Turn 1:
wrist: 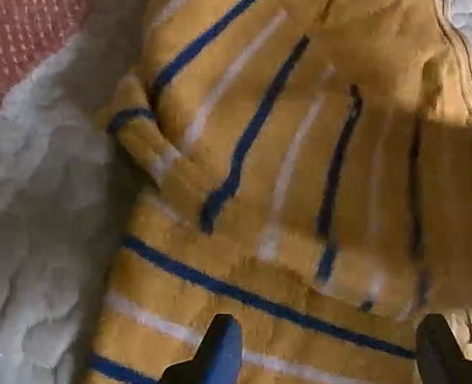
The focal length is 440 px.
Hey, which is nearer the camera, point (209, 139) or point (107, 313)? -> Point (107, 313) sits closer.
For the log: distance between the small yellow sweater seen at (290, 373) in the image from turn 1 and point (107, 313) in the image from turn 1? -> Approximately 7 centimetres.
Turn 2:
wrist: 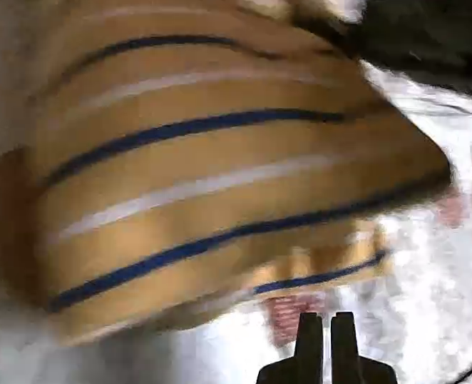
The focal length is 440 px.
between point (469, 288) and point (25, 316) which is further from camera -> Point (469, 288) is further.
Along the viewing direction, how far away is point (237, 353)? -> Around 24 centimetres.
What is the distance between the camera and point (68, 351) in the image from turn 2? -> 18 centimetres.
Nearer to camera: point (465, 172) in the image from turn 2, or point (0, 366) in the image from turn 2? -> The closer one is point (0, 366) in the image from turn 2.
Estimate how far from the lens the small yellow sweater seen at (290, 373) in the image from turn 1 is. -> I'd say 16 centimetres.
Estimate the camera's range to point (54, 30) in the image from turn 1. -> It's 18 centimetres away.
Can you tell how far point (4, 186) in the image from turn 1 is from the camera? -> Around 14 centimetres.
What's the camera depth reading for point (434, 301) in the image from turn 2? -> The camera is 32 centimetres from point (434, 301) in the image from turn 2.
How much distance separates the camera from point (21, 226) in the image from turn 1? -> Close to 14 centimetres.
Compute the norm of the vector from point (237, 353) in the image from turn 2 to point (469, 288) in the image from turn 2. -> Roughly 25 centimetres in a straight line.
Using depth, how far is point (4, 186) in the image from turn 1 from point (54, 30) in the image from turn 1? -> Just about 8 centimetres.
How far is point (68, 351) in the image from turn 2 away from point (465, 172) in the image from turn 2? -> Just about 41 centimetres.
